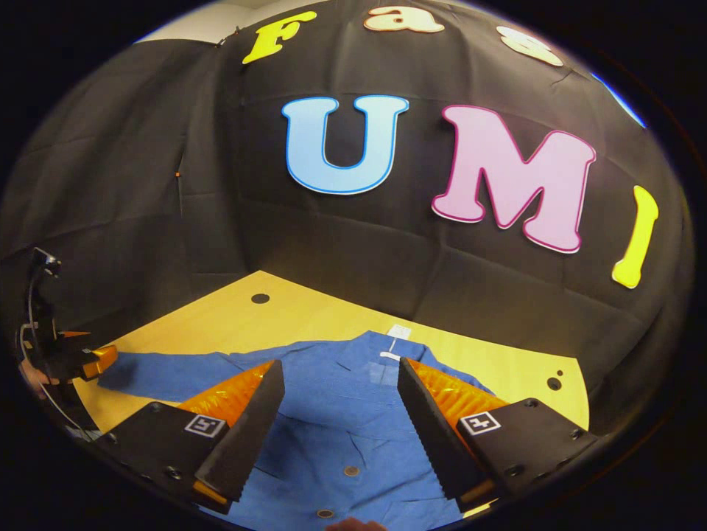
Query: Pick the farther one: pixel (x=414, y=349) or pixel (x=290, y=363).
Result: It's pixel (x=414, y=349).
Query: I need to know: is pixel (x=531, y=321) over 1.1 meters from the camera? Write 1 for yes and 0 for no.
Result: 0
Query: Is pixel (x=195, y=122) in excess of 1 meter from the lens? Write 1 for yes and 0 for no.
Result: 0
